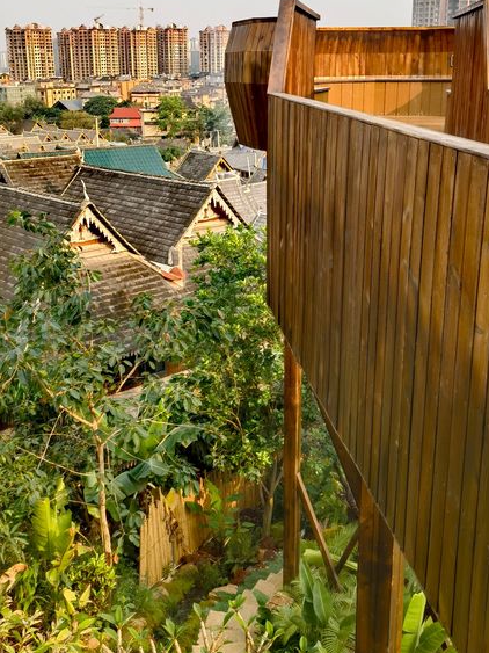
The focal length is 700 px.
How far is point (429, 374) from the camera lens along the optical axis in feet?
7.67

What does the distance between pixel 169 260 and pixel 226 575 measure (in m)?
8.79

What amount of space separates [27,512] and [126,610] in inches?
57.3

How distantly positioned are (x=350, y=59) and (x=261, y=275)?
3.06 metres

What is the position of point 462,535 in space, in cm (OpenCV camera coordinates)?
(67, 63, 220)

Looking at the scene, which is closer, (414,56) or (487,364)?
(487,364)

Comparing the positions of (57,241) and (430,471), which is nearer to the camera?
(430,471)

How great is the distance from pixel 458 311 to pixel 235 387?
7030 mm

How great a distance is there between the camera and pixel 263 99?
616 cm

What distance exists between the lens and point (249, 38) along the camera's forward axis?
6030 mm

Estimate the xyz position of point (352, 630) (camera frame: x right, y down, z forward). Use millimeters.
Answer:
(873, 2443, 5858)

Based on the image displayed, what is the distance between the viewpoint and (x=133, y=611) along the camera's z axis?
7240mm

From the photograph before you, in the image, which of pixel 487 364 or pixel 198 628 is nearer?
pixel 487 364

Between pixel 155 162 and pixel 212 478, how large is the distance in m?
24.5

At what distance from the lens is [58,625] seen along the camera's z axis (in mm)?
5583

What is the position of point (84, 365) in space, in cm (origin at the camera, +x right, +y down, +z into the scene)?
(-162, 39, 711)

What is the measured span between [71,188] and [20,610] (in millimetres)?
15169

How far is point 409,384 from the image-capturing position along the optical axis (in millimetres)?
2544

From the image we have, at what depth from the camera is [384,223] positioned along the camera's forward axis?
2681 mm

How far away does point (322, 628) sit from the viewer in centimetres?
587

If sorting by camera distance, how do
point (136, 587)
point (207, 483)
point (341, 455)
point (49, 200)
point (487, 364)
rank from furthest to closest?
point (49, 200)
point (207, 483)
point (136, 587)
point (341, 455)
point (487, 364)

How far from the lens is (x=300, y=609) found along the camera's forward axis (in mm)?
6155

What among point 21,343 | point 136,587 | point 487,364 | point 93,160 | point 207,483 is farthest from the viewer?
point 93,160
